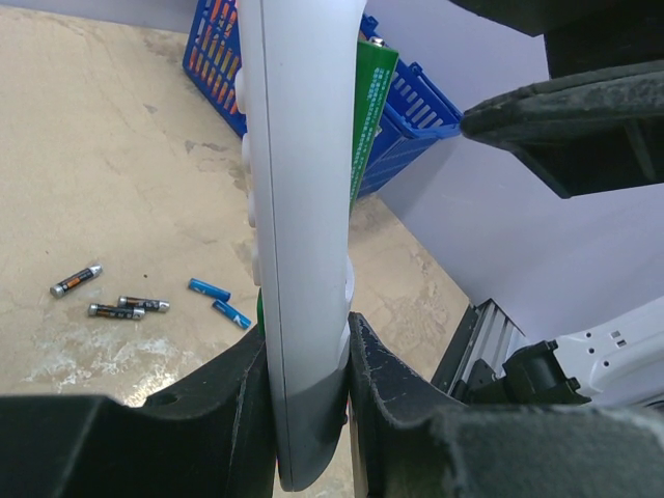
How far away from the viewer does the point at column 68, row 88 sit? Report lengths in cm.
Around 46.8 centimeters.

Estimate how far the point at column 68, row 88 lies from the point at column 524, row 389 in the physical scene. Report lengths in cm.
Looks like 64.6 centimeters.

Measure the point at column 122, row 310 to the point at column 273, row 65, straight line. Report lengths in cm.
Somewhere around 34.2 centimeters.

